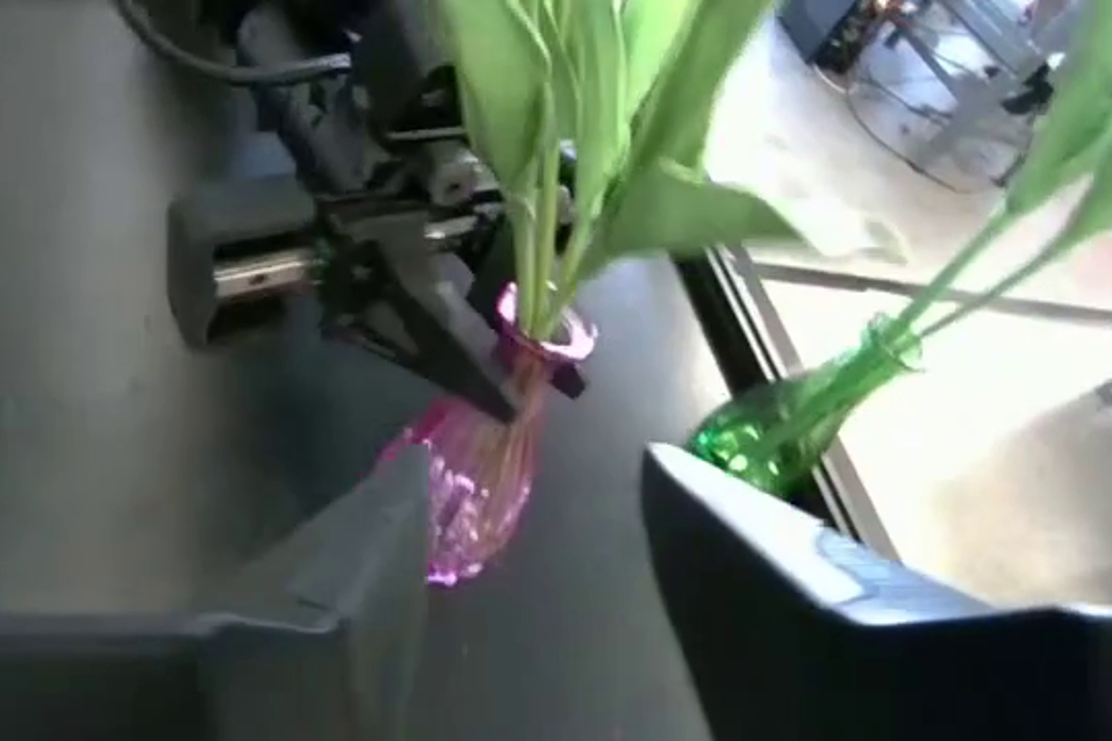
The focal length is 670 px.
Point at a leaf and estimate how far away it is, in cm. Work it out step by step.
Pixel: (684, 215)
Endpoints: (676, 163), (692, 252)
Span in the image = √((692 - 676)² + (252 - 163)²) = 90 px
Real span ≈ 2.4 cm
Distance = focal length × real span / span in the image = 670 × 2.4 / 90 = 17.9 cm
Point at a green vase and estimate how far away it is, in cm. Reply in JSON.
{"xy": [767, 435], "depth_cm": 36.4}
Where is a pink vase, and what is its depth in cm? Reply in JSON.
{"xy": [482, 449], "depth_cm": 24.3}
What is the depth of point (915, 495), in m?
1.68
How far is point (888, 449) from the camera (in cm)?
174.5
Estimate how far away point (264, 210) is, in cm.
20.0
